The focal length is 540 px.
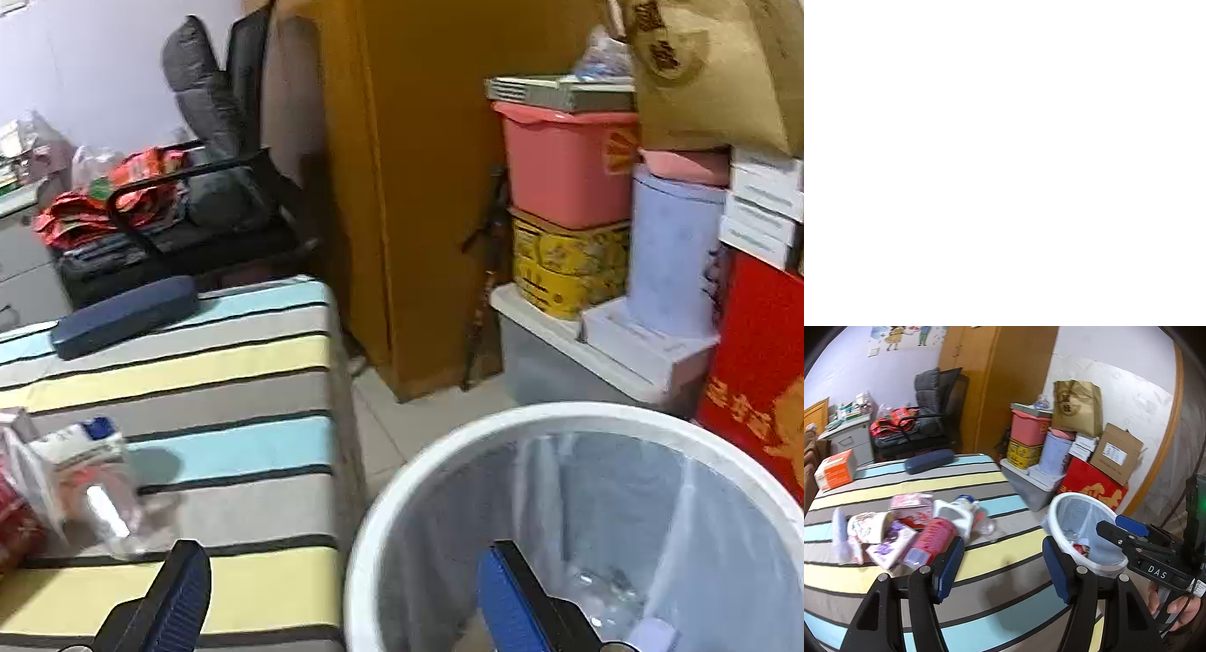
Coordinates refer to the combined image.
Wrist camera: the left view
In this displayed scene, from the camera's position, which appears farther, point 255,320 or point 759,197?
point 759,197

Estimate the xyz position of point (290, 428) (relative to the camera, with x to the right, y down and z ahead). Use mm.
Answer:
(-68, 62, 316)

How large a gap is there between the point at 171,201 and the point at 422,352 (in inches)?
22.47

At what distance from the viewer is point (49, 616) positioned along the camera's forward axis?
0.630 ft

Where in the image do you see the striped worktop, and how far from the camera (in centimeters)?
(247,600), 20.9 centimeters

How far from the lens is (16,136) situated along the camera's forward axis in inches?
42.19

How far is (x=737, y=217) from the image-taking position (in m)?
0.631

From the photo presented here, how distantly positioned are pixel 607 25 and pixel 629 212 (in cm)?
34.1

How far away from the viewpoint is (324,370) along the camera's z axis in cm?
37.0

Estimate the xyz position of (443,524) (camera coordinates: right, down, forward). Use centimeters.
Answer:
(2.4, 10.6, 27.5)

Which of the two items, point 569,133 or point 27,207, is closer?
point 569,133

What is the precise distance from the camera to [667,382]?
2.400ft

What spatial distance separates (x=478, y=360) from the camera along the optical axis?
1.147 metres

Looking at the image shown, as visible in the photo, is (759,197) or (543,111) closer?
(759,197)

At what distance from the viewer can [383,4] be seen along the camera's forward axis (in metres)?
0.753

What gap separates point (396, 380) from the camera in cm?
110.6

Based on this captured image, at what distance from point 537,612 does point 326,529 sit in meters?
0.182

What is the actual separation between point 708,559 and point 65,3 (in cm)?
172.8
